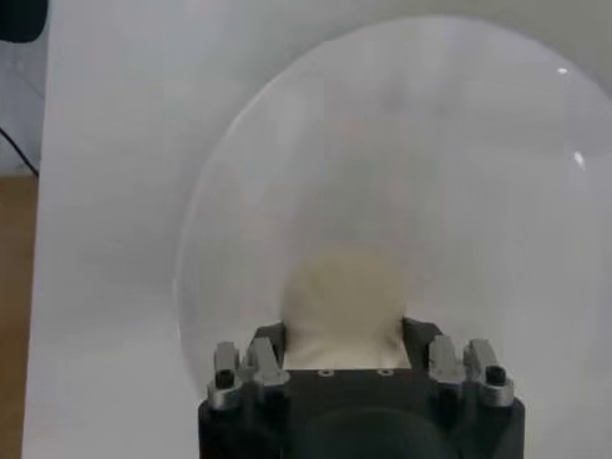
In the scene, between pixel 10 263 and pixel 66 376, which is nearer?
pixel 66 376

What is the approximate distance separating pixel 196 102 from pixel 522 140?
20.1 centimetres

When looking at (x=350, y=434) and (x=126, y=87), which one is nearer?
(x=350, y=434)

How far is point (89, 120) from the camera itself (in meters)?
0.234

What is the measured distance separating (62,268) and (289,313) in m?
0.130

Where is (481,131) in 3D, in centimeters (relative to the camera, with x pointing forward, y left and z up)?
(25.1, -11.0, 6.1)

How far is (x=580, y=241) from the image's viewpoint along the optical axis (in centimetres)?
26.4

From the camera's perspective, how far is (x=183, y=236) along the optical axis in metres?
0.230

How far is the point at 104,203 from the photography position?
0.774 ft

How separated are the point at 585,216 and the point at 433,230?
0.106m

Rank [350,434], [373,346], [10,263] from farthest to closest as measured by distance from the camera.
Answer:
[10,263], [373,346], [350,434]

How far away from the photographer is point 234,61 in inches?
9.47

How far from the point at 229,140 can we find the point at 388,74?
0.320 feet

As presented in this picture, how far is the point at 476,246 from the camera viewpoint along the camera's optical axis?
259 millimetres

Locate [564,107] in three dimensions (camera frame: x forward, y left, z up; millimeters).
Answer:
(248, -162, 76)

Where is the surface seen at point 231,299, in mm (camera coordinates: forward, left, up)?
(239, 43, -41)

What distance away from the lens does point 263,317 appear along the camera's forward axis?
243mm

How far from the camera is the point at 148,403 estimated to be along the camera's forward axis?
242 mm

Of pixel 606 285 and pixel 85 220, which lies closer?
pixel 85 220

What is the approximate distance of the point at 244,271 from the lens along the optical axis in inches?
9.41

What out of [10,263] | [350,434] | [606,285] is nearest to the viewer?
[350,434]

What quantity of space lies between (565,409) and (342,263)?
0.648 feet

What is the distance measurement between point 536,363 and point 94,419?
11.08 inches
